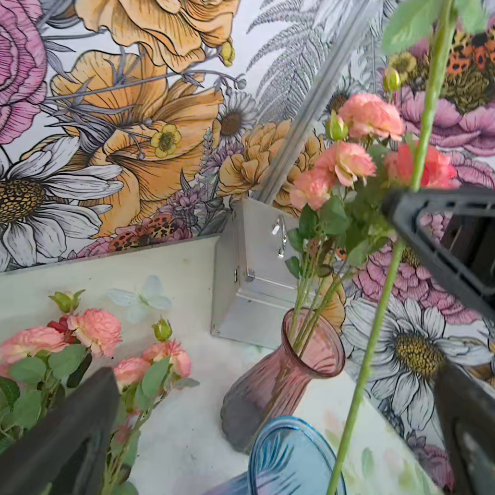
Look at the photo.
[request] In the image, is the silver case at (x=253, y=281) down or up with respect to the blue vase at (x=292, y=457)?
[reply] up
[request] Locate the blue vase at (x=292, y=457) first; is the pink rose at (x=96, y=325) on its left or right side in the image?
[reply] left
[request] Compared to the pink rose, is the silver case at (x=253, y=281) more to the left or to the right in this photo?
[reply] right
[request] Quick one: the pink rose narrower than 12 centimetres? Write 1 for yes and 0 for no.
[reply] 1
